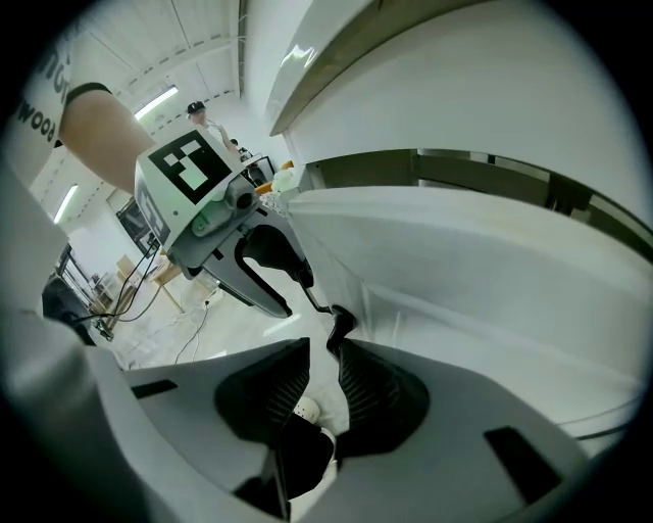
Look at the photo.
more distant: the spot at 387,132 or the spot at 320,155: the spot at 320,155
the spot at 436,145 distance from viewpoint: 7.5cm
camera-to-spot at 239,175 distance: 12.0cm
